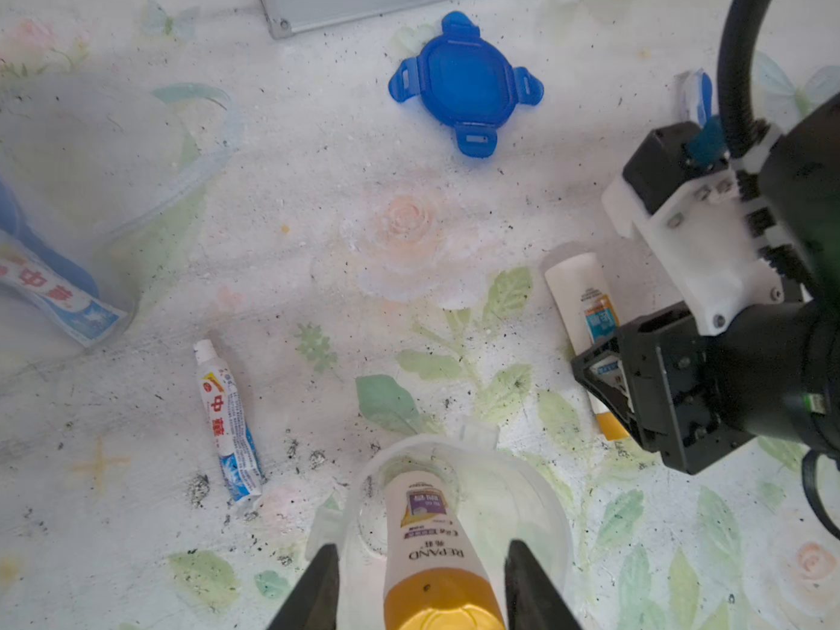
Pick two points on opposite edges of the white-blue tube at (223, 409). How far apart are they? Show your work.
True span: about 9.6 cm
Opposite edges: (203, 339), (249, 499)
Apparent span = sqrt((249 - 203)^2 + (499 - 339)^2) = 166 px
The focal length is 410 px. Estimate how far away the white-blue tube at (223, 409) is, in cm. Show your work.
Distance = focal length * true span / apparent span = 410 * 9.6 / 166 = 23.7 cm
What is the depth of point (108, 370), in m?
0.255
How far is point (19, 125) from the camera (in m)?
0.285
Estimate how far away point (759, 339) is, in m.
0.171
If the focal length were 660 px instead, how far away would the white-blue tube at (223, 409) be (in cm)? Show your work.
Distance = focal length * true span / apparent span = 660 * 9.6 / 166 = 38.2 cm
